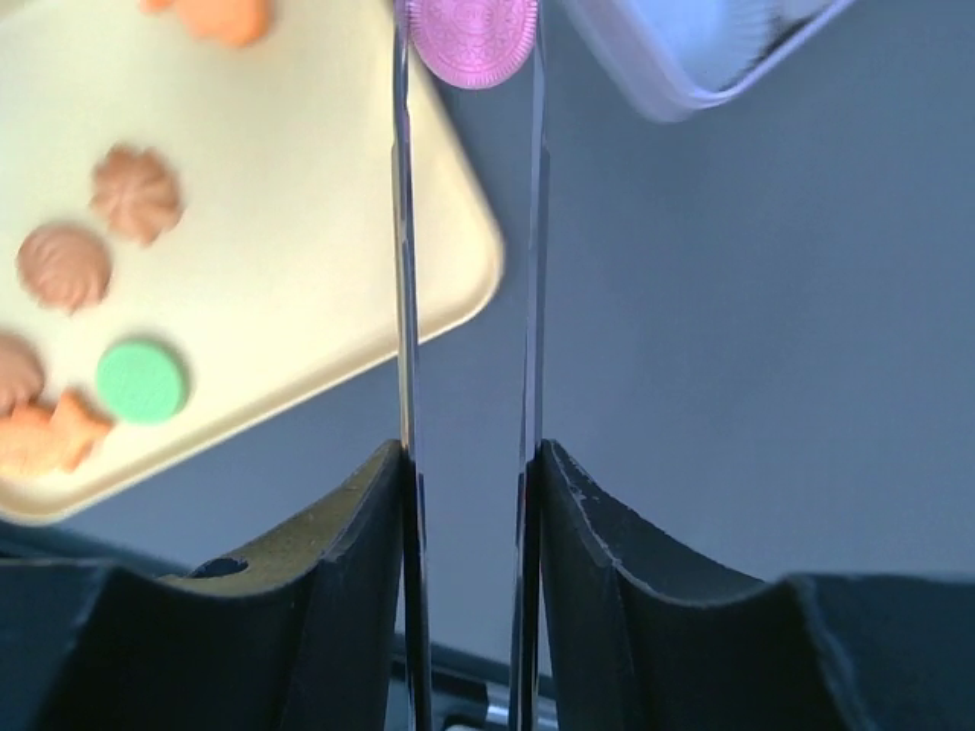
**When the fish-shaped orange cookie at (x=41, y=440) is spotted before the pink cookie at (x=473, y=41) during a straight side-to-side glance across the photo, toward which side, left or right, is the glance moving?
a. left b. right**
b.

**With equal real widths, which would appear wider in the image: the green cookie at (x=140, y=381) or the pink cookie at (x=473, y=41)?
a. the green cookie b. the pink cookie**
b.

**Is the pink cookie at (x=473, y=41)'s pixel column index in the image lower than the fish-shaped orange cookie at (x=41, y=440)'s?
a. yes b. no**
b.

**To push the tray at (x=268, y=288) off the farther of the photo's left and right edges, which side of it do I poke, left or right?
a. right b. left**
b.

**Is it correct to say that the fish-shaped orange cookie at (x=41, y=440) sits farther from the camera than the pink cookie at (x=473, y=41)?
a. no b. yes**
b.

